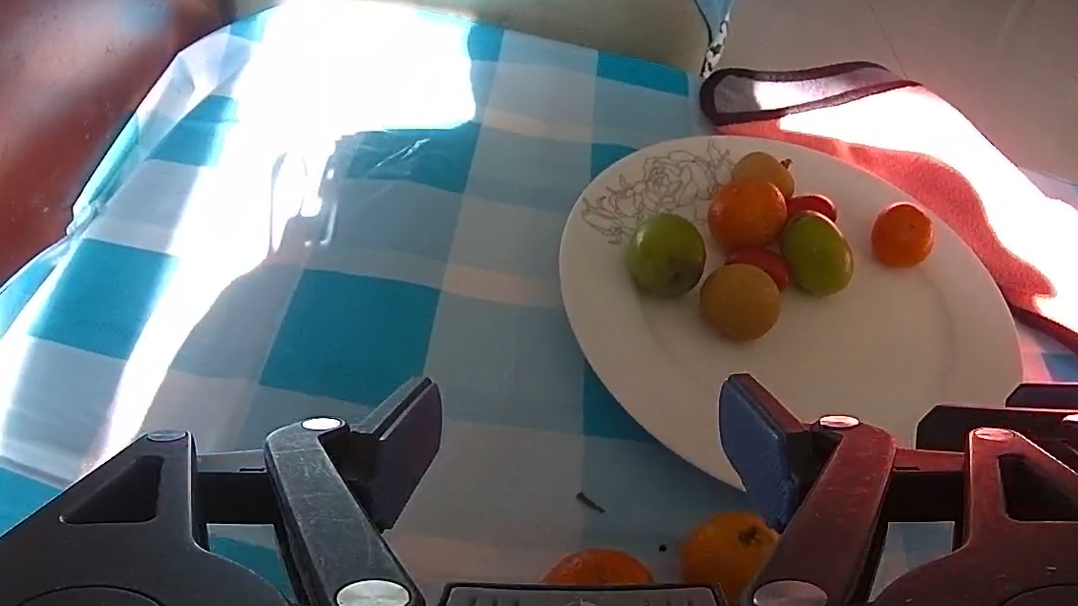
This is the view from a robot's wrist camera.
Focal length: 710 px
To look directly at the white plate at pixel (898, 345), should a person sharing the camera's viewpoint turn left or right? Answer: Right.
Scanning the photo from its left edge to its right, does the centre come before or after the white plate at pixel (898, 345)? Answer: Before.
